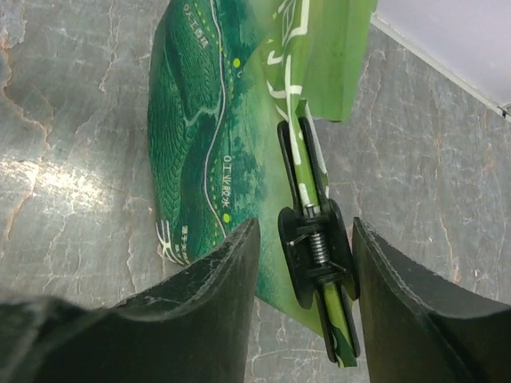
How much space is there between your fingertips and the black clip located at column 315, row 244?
Approx. 0.9 cm

